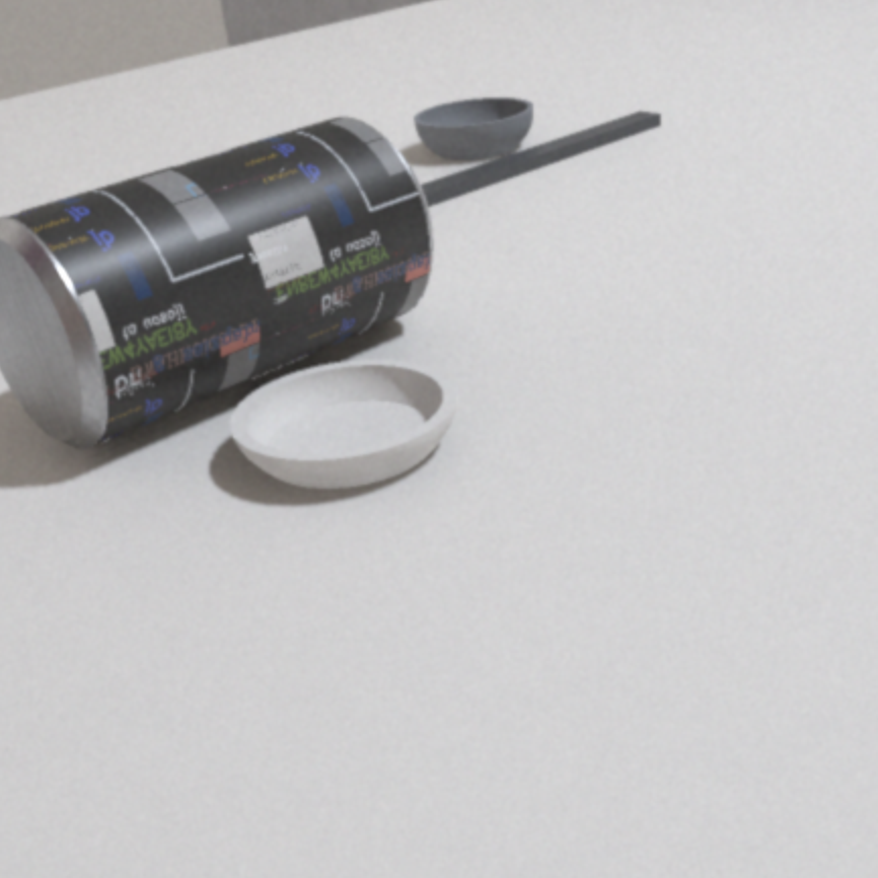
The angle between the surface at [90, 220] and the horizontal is 23 deg.
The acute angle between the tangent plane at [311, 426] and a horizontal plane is 0 deg.
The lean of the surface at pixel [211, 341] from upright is 11 deg.
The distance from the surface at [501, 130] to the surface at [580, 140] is 3.6 cm.
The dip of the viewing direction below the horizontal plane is 26 deg.
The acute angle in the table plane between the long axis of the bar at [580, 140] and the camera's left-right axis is 40 deg.
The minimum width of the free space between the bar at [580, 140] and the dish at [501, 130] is 1.3 cm.
